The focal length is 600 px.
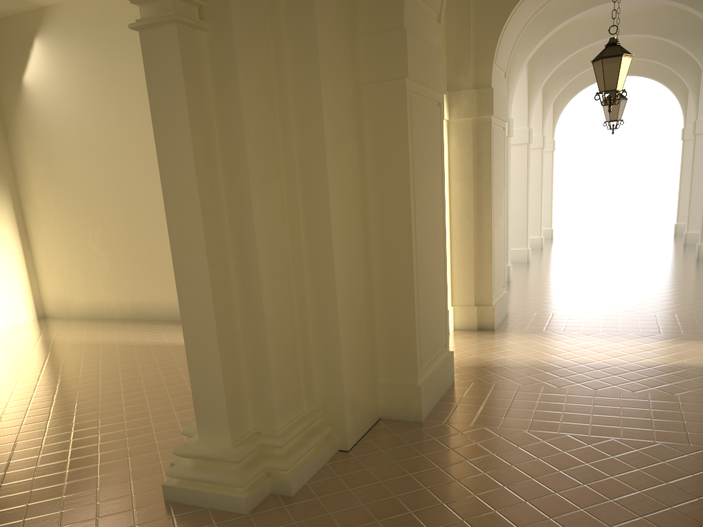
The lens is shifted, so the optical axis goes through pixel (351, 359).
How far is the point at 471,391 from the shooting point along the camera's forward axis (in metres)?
7.63

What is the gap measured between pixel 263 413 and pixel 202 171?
6.99 ft

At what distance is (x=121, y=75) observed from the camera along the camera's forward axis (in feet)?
40.5

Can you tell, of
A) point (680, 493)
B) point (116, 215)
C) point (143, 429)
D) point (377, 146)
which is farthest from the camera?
point (116, 215)

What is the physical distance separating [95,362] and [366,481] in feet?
22.2

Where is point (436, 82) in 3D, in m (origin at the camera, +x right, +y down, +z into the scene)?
(0.94, -3.09, 6.68)

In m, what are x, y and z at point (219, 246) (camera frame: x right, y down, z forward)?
(-1.09, -0.93, 4.95)

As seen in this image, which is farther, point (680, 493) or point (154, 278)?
point (154, 278)

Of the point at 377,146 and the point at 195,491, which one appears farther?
the point at 377,146

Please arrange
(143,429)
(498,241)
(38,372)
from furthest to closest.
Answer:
(498,241) → (38,372) → (143,429)

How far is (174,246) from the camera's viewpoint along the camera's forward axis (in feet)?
16.1

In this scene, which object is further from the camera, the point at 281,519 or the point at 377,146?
the point at 377,146

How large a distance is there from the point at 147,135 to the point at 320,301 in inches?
347

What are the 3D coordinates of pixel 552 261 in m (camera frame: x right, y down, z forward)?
(6.29, -3.05, 18.76)

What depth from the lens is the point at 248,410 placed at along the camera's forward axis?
17.9 feet

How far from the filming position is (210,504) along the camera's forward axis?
5.18m

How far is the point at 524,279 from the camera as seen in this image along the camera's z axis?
51.8 feet

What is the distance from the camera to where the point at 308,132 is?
5348 millimetres

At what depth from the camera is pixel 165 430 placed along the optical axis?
7033 millimetres

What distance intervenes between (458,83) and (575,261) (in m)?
10.3

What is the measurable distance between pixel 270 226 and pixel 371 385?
7.39 ft

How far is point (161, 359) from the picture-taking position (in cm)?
1024

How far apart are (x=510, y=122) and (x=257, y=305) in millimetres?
11678
